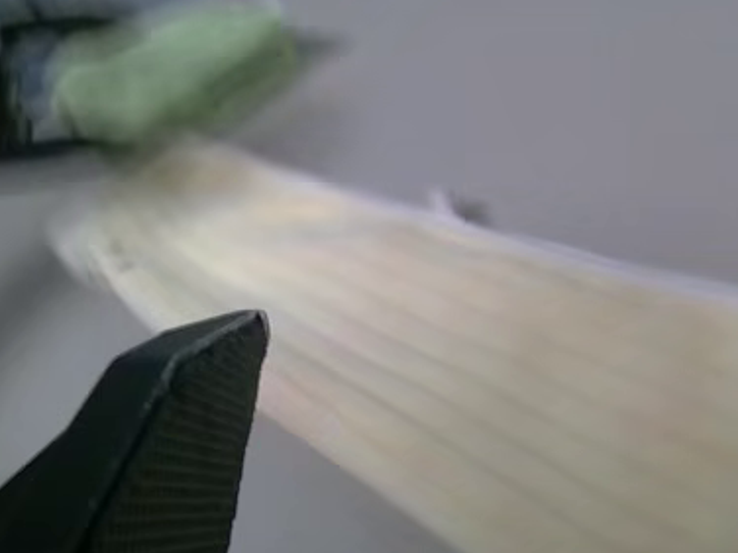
> Out of pixel column 132, row 463 and pixel column 442, row 402, which one is the farther away?
Pixel column 442, row 402.
> Which of pixel column 517, row 408 or pixel column 448, row 316 is the shorter distance from the camera?
Pixel column 517, row 408.
> distance from camera to pixel column 185, row 510?
About 7.6 centimeters.
